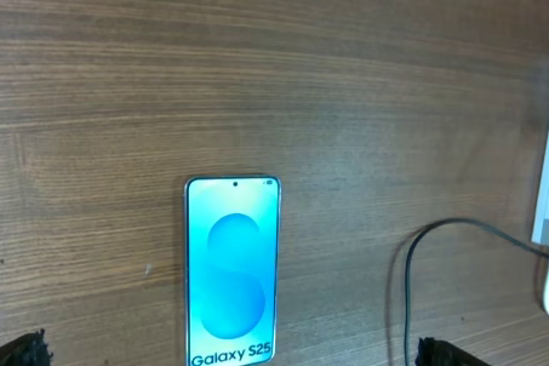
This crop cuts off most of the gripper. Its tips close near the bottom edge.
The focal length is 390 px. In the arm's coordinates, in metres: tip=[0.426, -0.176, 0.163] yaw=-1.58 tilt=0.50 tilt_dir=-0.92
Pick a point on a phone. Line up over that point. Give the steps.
Phone: pixel (233, 201)
Spot straight below the gripper: (131, 230)
Gap right in the image ≈ 0.068 m
Gap up in the image ≈ 0.017 m
Image right, in the arm's axes = (cos(yaw), sin(yaw)) = (cos(-1.58), sin(-1.58)) = (-0.009, -1.000)
Image up, in the arm's axes = (-sin(yaw), cos(yaw)) = (1.000, -0.009)
Move = gap right × image right + gap up × image up = 0.068 × (-0.009, -1.000) + 0.017 × (1.000, -0.009) = (0.016, -0.068) m
New position = tip + move = (0.426, -0.176) + (0.016, -0.068) = (0.442, -0.244) m
Distance to move = √(0.016² + (-0.068)²) = 0.070 m
Lined up already (within 0.02 m)? 0.070 ≥ 0.02, so no
